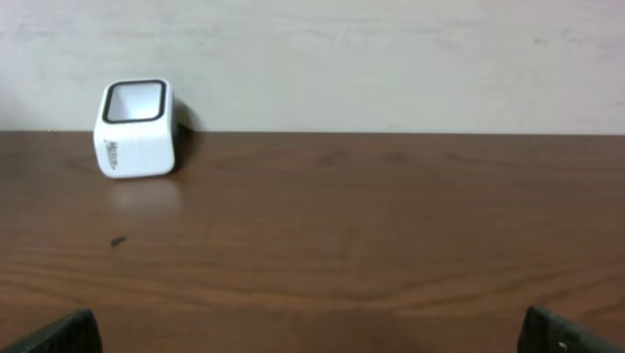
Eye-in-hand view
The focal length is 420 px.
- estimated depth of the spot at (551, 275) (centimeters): 35.2
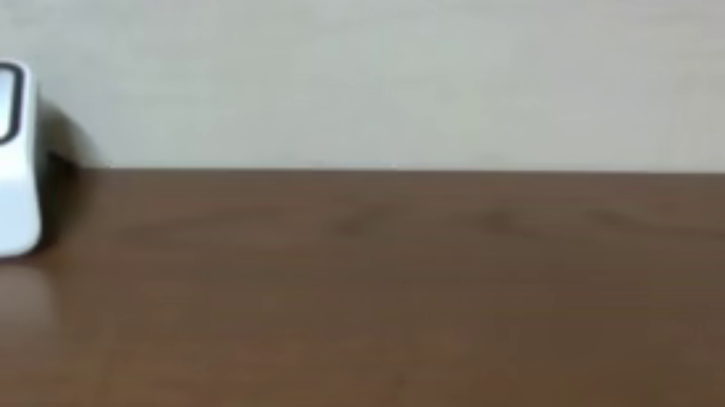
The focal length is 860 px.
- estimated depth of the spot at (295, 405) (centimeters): 37.8
